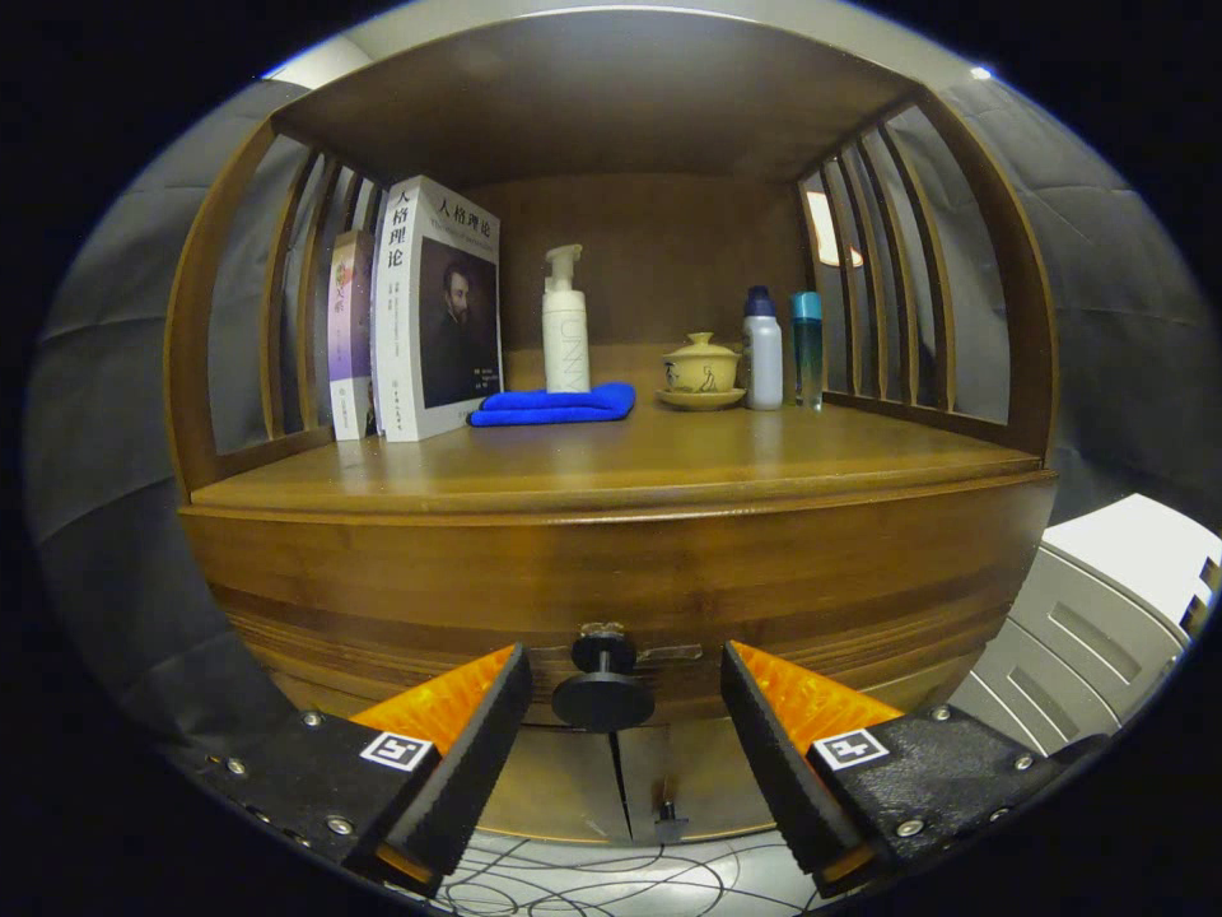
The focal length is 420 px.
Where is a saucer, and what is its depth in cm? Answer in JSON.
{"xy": [689, 399], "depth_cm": 37.8}
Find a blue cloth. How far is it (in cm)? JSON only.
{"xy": [513, 409], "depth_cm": 34.7}
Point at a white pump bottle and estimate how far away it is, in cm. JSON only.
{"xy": [564, 301], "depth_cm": 36.4}
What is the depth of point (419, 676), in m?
0.164
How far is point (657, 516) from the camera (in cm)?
14.8
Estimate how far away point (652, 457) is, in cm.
20.4
